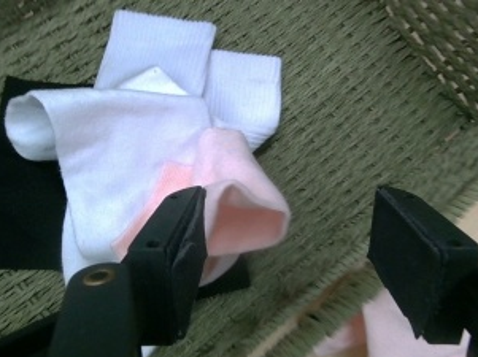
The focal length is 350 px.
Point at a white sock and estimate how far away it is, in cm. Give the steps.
Position in the image: (161, 42)
Endpoints: (107, 49), (206, 63)
Size in the image = √((206 − 107)² + (63 − 49)²) = 100 px
True size ≈ 6.7 cm
Depth = focal length × true size / size in the image = 350 × 6.7 / 100 = 23.4 cm
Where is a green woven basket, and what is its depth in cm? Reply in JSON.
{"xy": [432, 84], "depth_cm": 26.3}
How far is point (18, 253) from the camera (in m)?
0.202
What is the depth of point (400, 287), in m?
0.085
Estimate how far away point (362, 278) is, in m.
0.134
